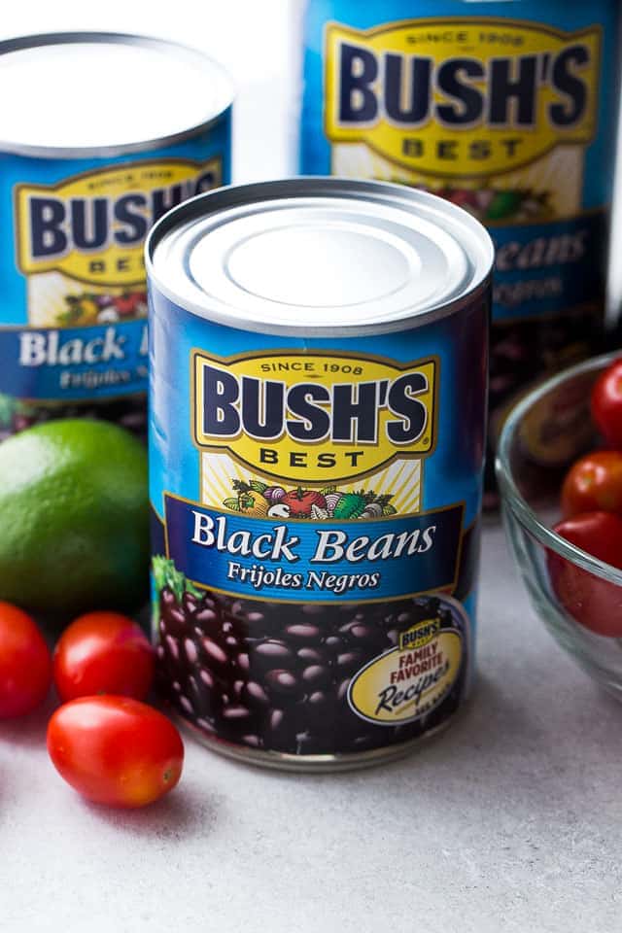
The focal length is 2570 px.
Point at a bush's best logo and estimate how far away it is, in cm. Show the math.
Pixel: (461, 92)
Opposite edges: (327, 92), (597, 92)
Apparent size = 597 - 327 = 270 px
True size ~ 6.7 cm
Depth = focal length * true size / apparent size = 2570 * 6.7 / 270 = 63.8 cm
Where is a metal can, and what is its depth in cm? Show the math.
Pixel: (317, 466)
Opposite edges: (312, 767), (322, 179)
Apparent size = sqrt((322 - 312)**2 + (767 - 179)**2) = 588 px
True size ~ 13.0 cm
Depth = focal length * true size / apparent size = 2570 * 13.0 / 588 = 56.8 cm
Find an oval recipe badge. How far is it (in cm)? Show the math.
Pixel: (408, 675)
Opposite edges: (358, 715), (461, 634)
Apparent size = sqrt((461 - 358)**2 + (715 - 634)**2) = 131 px
True size ~ 3.0 cm
Depth = focal length * true size / apparent size = 2570 * 3.0 / 131 = 58.9 cm
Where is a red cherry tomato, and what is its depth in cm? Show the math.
Pixel: (116, 750)
Opposite edges: (48, 727), (181, 773)
Apparent size = sqrt((181 - 48)**2 + (773 - 727)**2) = 141 px
True size ~ 3.1 cm
Depth = focal length * true size / apparent size = 2570 * 3.1 / 141 = 56.5 cm
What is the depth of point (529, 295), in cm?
66.4
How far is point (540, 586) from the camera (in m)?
0.605
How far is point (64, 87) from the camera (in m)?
0.648
